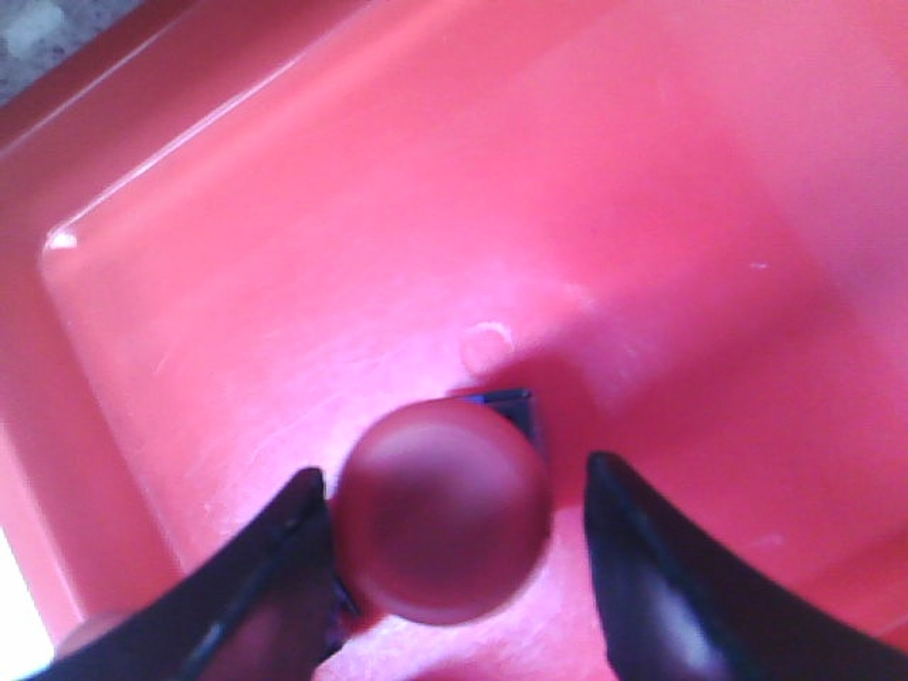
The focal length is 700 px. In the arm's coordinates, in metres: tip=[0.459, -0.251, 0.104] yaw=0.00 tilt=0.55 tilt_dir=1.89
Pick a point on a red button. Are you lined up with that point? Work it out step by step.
Red button: pixel (447, 512)
Where the gripper would land: (467, 516)
Gap right in the picture ≈ -0.003 m
Gap up in the picture ≈ 0.001 m
Picture right, in the arm's axes = (cos(yaw), sin(yaw)) = (cos(0.00), sin(0.00)) = (1.000, 0.000)
Picture up, in the arm's axes = (-sin(yaw), cos(yaw)) = (0.000, 1.000)
Move = gap right * picture right + gap up * picture up = -0.003 * (1.000, 0.000) + 0.001 * (0.000, 1.000) = (-0.003, 0.001) m
Target = tip + move = (0.459, -0.251) + (-0.003, 0.001) = (0.456, -0.250) m
Length of the move = sqrt((-0.003)^2 + 0.001^2) = 0.003 m
Lined up (within 0.02 m)? 0.003 < 0.02, so yes
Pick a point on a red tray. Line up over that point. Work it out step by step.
Red tray: pixel (285, 213)
Where the gripper would land: (467, 516)
Gap right in the picture ≈ -0.067 m
Gap up in the picture ≈ 0.081 m
Picture right, in the arm's axes = (cos(yaw), sin(yaw)) = (cos(0.00), sin(0.00)) = (1.000, 0.000)
Picture up, in the arm's axes = (-sin(yaw), cos(yaw)) = (0.000, 1.000)
Move = gap right * picture right + gap up * picture up = -0.067 * (1.000, 0.000) + 0.081 * (0.000, 1.000) = (-0.067, 0.081) m
Target = tip + move = (0.459, -0.251) + (-0.067, 0.081) = (0.392, -0.170) m
Length of the move = sqrt((-0.067)^2 + 0.081^2) = 0.105 m
Lined up already (within 0.02 m)? 0.105 >= 0.02, so no
